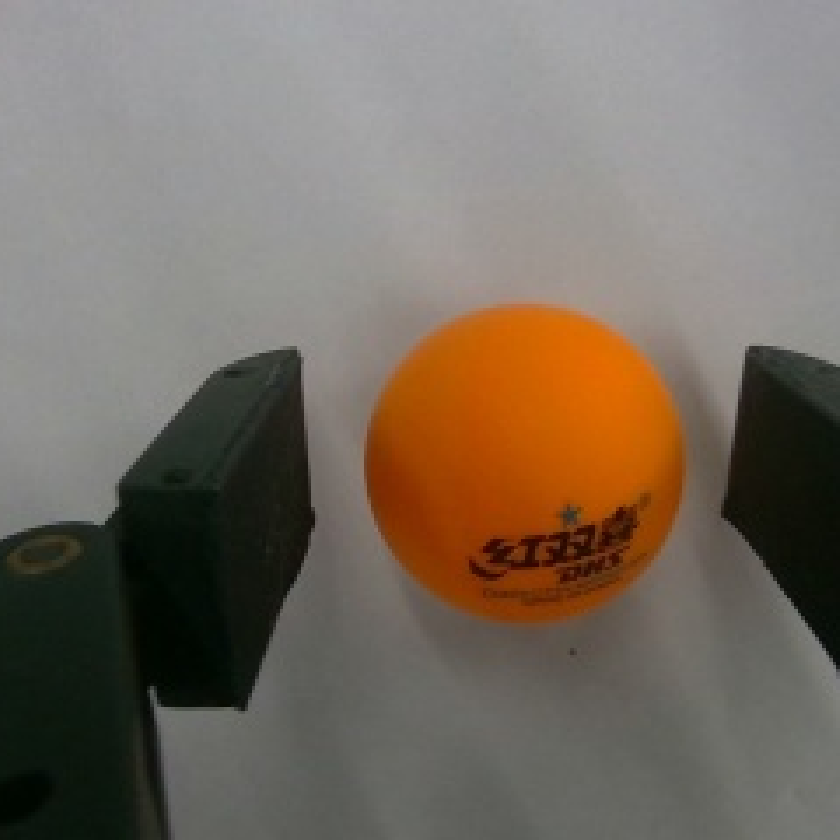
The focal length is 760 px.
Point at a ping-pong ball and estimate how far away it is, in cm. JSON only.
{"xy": [523, 439], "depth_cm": 7.9}
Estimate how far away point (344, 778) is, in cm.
11.9
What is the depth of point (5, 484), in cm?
12.1
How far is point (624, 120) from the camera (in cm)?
11.6
